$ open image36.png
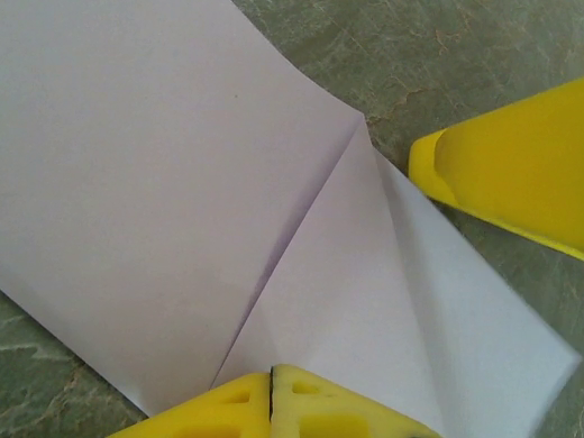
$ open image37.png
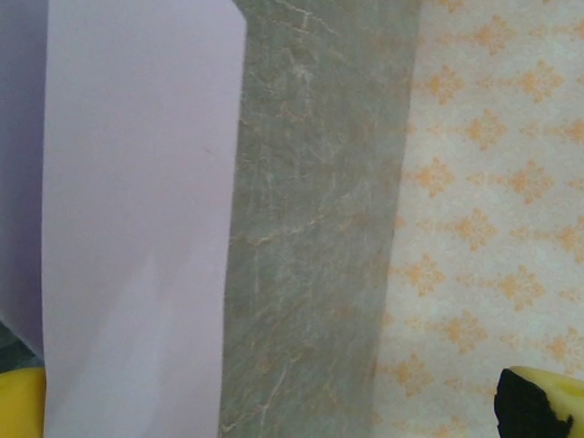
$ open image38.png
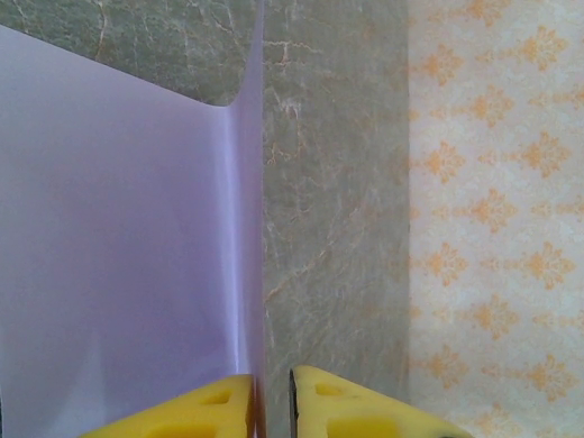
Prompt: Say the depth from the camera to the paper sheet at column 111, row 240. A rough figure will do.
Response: 5 inches

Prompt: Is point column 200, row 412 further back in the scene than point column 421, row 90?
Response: Nope

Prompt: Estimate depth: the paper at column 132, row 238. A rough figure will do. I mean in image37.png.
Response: 4 inches

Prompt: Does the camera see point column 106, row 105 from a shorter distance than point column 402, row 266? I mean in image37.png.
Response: Yep

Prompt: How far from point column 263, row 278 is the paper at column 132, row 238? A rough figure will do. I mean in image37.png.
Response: 5 inches

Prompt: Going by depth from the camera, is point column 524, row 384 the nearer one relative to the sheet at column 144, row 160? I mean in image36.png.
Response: Nope

